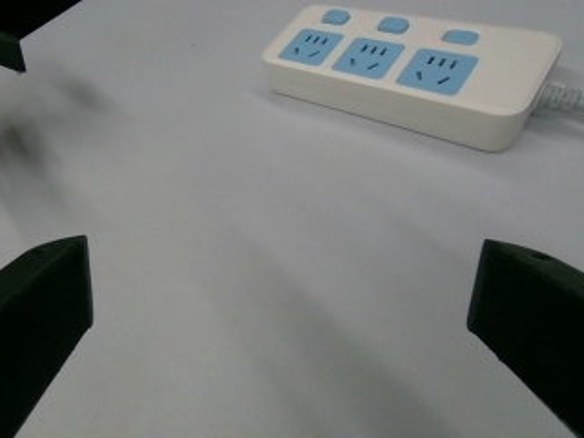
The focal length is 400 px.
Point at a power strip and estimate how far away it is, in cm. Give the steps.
Location: (409, 72)
Opposite edges: (263, 59), (538, 93)
Span in the image = √((538 − 263)² + (93 − 59)²) = 277 px
Physical span ≈ 16.0 cm
Depth = focal length × physical span / span in the image = 400 × 16.0 / 277 = 23.1 cm
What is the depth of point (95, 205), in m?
0.287
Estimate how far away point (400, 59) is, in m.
0.236
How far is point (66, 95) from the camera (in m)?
0.382
